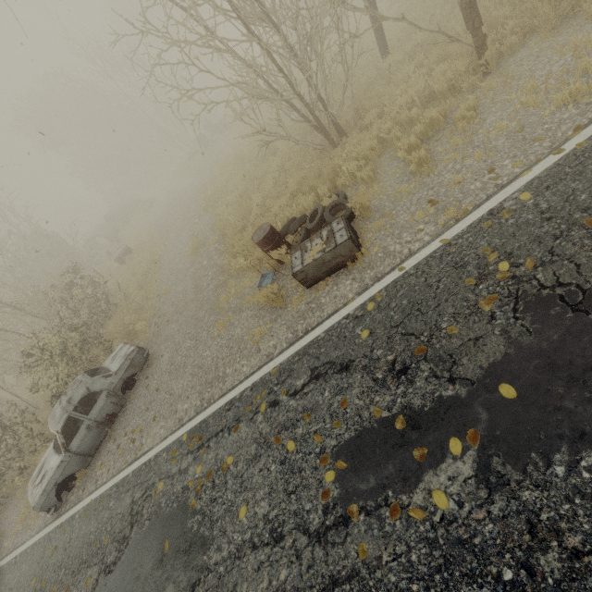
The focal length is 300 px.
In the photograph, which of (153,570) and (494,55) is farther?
(494,55)

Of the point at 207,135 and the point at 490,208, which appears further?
the point at 207,135

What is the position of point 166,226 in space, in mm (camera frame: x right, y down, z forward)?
(-8322, -4472, 18953)

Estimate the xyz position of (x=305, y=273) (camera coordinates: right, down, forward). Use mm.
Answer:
(184, -428, 5594)

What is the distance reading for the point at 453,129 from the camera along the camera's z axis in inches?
226

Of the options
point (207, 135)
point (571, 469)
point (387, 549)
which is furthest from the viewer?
point (207, 135)

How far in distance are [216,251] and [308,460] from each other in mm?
8603

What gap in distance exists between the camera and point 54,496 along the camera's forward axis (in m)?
7.13

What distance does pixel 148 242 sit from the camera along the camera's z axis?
753 inches

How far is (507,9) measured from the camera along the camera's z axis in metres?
6.48

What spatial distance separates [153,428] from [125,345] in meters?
3.44

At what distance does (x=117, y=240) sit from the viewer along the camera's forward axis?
24094 millimetres

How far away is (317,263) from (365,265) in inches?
33.9

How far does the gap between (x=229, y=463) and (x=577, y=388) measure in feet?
13.9

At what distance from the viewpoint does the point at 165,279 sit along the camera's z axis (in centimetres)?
1291

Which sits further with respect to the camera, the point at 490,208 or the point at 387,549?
the point at 490,208

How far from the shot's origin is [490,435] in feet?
8.70

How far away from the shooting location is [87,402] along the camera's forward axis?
352 inches

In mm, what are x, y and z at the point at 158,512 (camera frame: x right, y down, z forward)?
(-2237, 3532, 4820)

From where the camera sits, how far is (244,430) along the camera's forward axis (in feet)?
15.2

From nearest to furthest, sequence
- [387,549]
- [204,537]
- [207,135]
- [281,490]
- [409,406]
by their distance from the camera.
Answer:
[387,549] → [409,406] → [281,490] → [204,537] → [207,135]

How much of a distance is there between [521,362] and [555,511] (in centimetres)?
117

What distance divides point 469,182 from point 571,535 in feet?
14.7
